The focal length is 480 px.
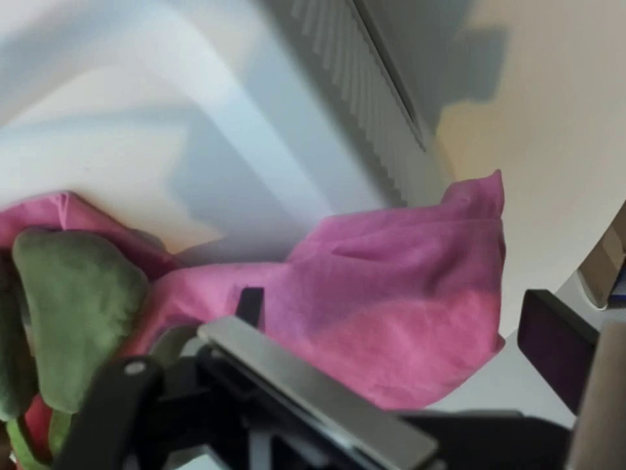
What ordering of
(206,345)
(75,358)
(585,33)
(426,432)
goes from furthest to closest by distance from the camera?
(585,33)
(75,358)
(206,345)
(426,432)

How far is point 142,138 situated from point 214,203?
0.123 ft

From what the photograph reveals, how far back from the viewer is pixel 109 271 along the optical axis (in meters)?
0.19

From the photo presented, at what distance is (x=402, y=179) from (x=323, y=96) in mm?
58

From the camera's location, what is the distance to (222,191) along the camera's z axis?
0.617 feet

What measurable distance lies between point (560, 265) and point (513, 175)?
11.2 centimetres

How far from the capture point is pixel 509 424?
9.2cm

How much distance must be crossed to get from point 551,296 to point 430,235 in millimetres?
43

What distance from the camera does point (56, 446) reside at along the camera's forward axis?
0.21 metres

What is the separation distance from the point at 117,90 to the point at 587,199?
35.9cm

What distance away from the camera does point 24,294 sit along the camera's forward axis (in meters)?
0.21

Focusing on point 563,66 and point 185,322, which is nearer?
point 185,322

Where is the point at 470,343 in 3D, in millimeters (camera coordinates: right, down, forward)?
(57, 39, 174)

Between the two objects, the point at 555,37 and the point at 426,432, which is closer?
the point at 426,432

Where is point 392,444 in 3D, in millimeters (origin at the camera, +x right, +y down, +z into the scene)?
(12, 32, 73)

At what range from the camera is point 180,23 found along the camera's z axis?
0.14 meters

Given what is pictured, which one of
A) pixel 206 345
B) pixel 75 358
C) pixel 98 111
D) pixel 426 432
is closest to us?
pixel 426 432

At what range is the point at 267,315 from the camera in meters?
0.18

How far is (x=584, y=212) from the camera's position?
15.31 inches

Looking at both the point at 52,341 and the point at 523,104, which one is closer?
the point at 52,341

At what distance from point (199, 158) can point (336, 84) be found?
57 mm

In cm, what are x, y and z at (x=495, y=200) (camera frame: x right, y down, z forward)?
(7.0, -1.3, 18.4)

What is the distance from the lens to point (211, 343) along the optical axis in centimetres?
11.3
